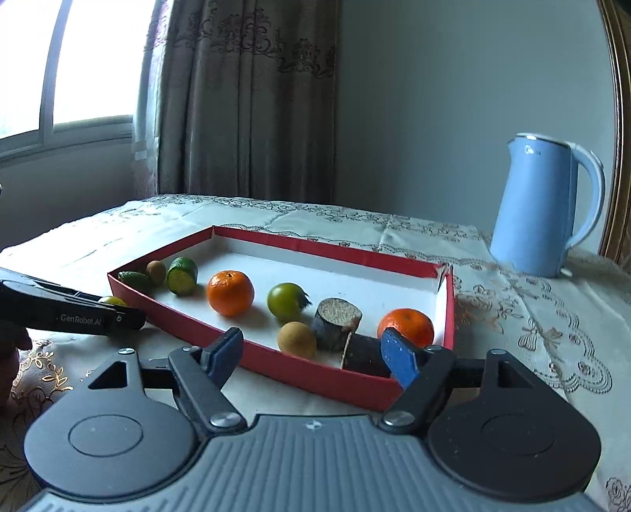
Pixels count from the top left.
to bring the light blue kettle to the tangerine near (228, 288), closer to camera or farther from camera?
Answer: closer
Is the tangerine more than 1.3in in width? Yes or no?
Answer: yes
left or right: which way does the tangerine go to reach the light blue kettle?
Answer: right
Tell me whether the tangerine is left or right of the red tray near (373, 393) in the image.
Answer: left
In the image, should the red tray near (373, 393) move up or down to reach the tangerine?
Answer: up
